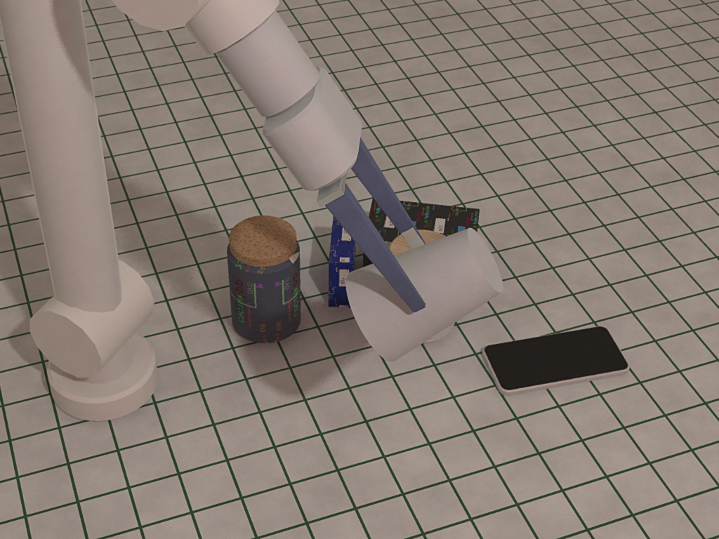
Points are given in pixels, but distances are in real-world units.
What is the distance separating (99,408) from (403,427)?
315 millimetres

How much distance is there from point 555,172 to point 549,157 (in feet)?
0.12

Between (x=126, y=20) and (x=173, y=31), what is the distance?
0.276 ft

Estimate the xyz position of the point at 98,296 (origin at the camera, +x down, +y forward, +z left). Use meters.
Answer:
(0.026, 1.123, 0.253)

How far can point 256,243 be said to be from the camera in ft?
4.02

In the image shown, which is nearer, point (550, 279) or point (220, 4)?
point (220, 4)

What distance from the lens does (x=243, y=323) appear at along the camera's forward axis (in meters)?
1.28

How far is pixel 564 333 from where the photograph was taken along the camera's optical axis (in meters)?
1.31

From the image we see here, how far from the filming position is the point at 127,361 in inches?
47.51

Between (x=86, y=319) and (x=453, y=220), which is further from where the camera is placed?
(x=453, y=220)

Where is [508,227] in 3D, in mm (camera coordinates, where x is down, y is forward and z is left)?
(-53, 1460, -187)

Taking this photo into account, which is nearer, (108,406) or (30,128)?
(30,128)

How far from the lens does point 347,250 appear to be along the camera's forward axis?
1.31m

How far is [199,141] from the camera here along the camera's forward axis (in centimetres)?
158.6

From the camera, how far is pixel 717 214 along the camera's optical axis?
1.49m

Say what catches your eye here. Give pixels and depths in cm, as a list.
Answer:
- cup [439,281]: 90.3 cm
- phone [555,360]: 127.5 cm

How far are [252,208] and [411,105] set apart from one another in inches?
12.69

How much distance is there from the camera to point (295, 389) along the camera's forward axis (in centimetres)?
124.6
